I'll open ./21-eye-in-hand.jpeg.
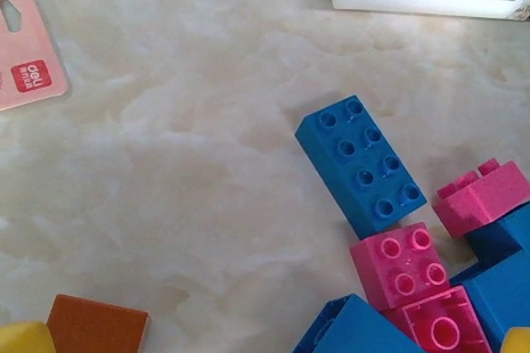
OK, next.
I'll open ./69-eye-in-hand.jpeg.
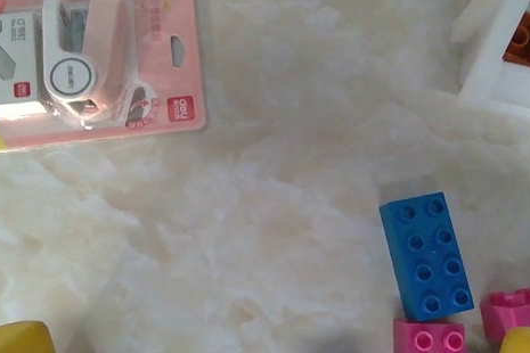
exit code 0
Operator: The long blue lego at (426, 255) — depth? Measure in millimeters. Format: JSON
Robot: {"answer_mm": 235}
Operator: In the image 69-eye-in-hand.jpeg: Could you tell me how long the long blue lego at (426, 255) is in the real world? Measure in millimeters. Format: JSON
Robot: {"answer_mm": 64}
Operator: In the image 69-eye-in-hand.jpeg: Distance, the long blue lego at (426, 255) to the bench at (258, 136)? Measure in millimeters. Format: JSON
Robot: {"answer_mm": 115}
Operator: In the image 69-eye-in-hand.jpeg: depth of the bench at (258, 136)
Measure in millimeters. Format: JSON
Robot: {"answer_mm": 263}
